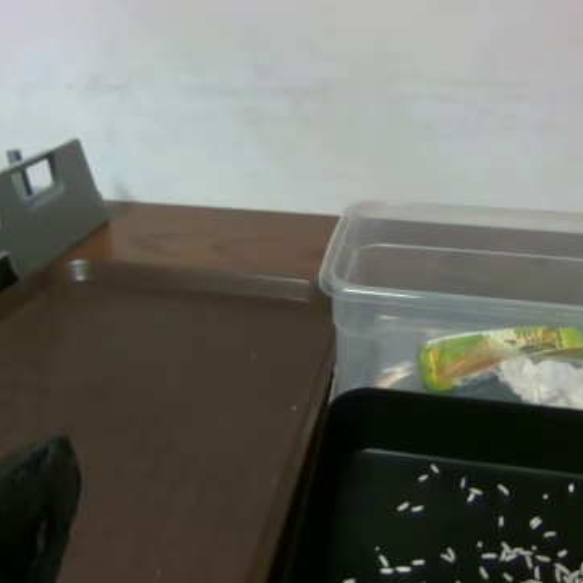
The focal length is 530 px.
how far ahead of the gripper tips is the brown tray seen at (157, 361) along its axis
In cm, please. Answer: approximately 26.1 centimeters
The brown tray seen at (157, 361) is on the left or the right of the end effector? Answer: left
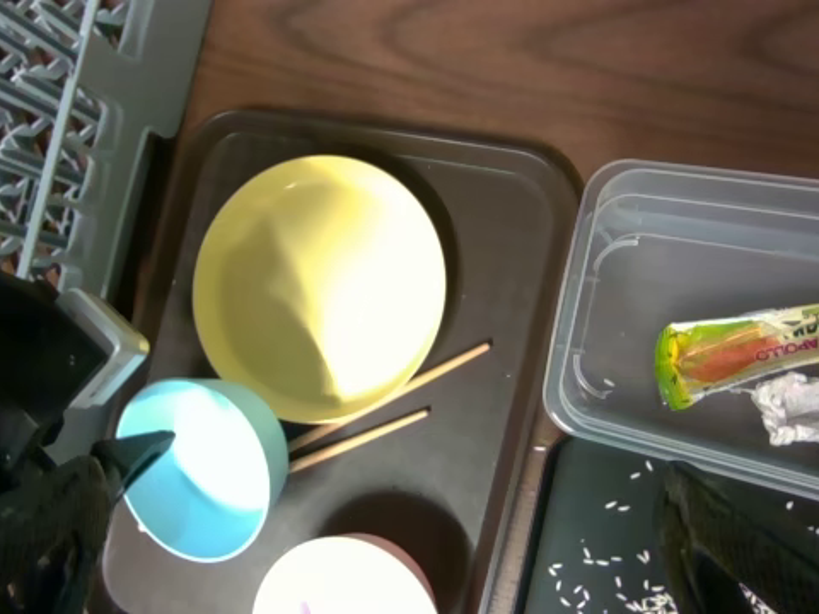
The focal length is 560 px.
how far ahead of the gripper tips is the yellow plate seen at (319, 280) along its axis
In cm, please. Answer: approximately 29.9 centimeters
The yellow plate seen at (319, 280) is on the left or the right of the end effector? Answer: left
